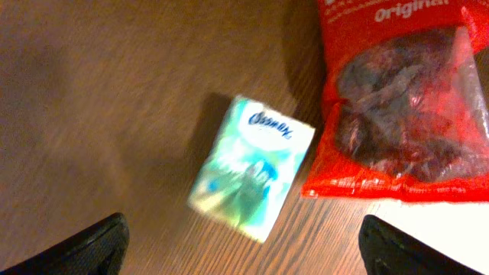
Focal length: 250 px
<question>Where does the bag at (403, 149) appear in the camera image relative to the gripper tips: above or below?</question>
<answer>Above.</answer>
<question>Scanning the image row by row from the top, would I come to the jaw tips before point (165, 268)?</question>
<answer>Yes.</answer>
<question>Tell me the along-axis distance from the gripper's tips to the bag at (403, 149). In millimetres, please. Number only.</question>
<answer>46</answer>
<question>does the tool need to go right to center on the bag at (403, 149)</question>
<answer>Yes.</answer>
